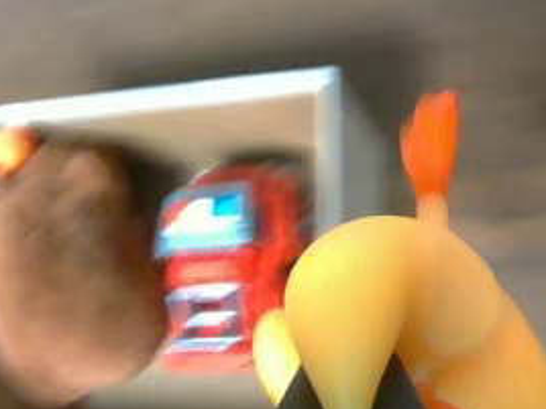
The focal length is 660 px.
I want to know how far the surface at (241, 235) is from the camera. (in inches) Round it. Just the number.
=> 11
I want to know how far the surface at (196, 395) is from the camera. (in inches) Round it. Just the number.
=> 14
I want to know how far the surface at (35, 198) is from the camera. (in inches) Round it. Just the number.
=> 12
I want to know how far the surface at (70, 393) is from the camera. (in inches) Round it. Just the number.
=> 11
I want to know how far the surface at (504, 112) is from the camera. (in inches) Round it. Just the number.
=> 13
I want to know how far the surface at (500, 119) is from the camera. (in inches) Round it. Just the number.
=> 13
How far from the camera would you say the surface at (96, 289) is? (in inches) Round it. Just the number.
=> 11
